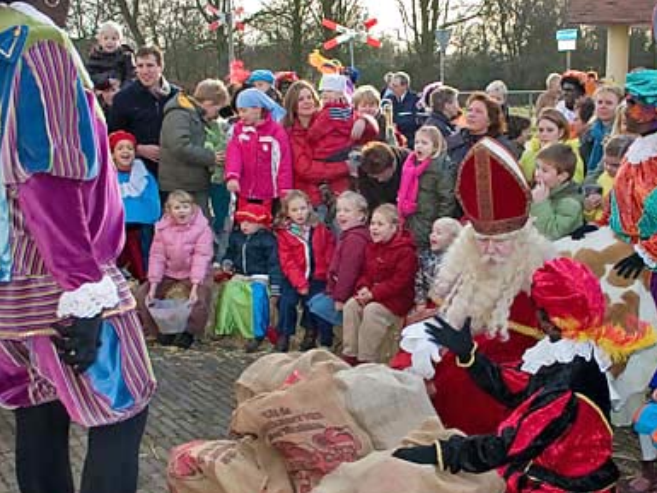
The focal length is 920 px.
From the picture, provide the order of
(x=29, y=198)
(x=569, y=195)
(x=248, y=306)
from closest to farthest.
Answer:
1. (x=29, y=198)
2. (x=569, y=195)
3. (x=248, y=306)

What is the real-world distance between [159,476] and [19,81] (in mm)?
2098

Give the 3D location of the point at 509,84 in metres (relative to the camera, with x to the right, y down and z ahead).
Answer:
(5.11, -4.58, 25.61)

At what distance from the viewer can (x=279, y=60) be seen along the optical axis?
64.0 feet

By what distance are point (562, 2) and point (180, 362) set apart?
21197 millimetres

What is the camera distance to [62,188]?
250 centimetres

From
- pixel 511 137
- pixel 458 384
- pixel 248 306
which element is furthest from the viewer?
pixel 511 137

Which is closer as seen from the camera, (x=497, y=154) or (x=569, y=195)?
(x=497, y=154)

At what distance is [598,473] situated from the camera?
309cm

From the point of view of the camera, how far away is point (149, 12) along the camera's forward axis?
1855cm

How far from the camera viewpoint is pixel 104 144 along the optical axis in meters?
2.66

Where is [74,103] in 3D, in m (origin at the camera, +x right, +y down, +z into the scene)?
(-0.67, -0.38, 2.50)

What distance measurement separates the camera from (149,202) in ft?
20.6

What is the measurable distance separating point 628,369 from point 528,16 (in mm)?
21519

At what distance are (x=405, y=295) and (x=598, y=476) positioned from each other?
2.31 meters

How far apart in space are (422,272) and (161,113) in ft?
7.63

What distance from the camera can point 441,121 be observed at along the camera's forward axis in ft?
24.6

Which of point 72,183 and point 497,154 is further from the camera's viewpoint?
point 497,154

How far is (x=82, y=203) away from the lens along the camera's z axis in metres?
2.57

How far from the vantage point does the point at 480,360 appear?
345 centimetres

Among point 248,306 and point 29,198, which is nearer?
point 29,198

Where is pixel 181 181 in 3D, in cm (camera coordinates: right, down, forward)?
(-101, -45, 643)

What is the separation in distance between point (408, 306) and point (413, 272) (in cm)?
20
